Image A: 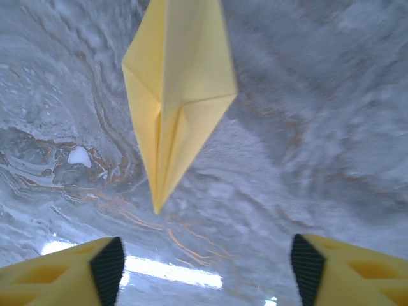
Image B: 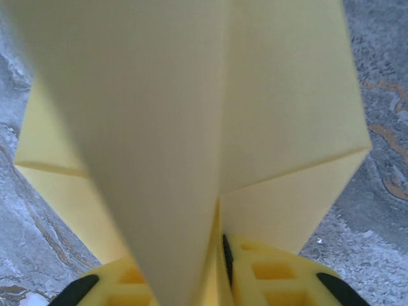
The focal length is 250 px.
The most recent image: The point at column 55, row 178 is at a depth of 9.1 centimetres.
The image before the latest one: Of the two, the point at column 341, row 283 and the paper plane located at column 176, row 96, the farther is the paper plane located at column 176, row 96.
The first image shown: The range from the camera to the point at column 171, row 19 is 21.1 centimetres.
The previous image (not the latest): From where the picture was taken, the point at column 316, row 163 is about 23.3 centimetres away.
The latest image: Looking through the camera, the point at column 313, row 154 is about 7.9 centimetres away.
